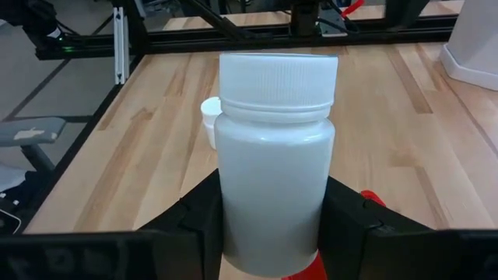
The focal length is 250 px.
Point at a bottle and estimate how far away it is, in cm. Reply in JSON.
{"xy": [275, 131], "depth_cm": 6.5}
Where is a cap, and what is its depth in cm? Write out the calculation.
Location: (275, 85)
Edge pixels: (219, 85), (334, 88)
Size in pixels = √((334 − 219)² + (88 − 85)²) = 115 px
Real size ≈ 3.1 cm
Depth = focal length × real size / size in pixels = 250 × 3.1 / 115 = 6.7 cm
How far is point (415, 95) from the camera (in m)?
0.399
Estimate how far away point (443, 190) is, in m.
0.290
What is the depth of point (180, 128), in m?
0.404
